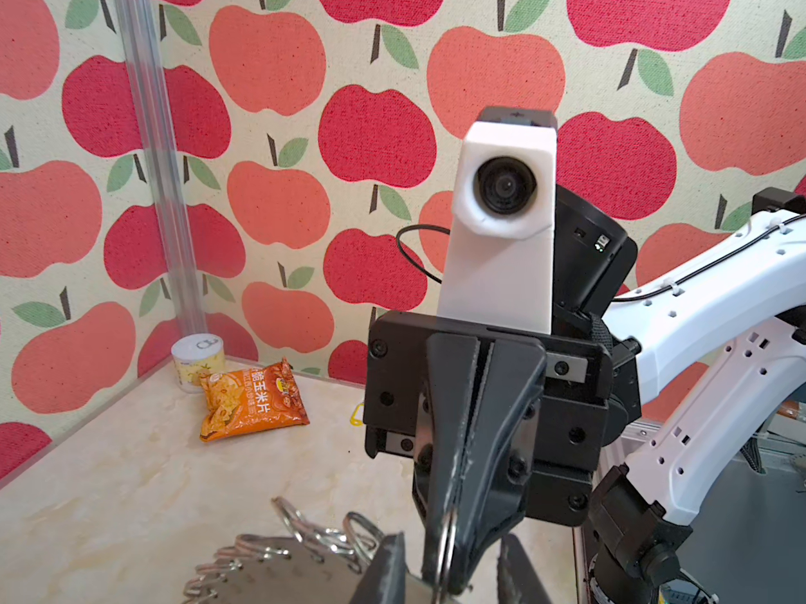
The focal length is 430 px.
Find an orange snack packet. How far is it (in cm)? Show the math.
Location: (255, 396)
Opposite edges: (243, 370), (254, 432)
Size in the image = sqrt((254 - 243)^2 + (432 - 370)^2) = 63 px
Physical size: about 9.8 cm
Depth = focal length * physical size / size in the image = 430 * 9.8 / 63 = 66.9 cm
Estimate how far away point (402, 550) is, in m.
0.09
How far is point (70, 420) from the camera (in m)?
0.65
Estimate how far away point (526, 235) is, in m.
0.15
